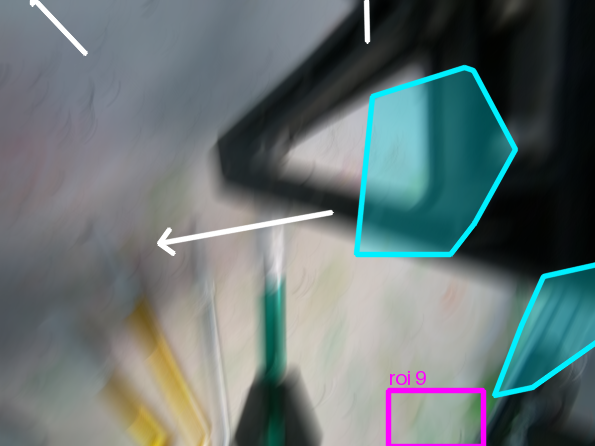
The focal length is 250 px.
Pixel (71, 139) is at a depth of 14 cm.
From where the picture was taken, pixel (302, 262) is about 20 cm away.
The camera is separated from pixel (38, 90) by 14 cm.
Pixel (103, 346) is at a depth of 13 cm.
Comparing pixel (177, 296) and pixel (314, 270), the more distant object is pixel (314, 270).
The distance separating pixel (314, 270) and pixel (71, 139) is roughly 18 cm.
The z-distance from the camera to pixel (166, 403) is 14 cm.
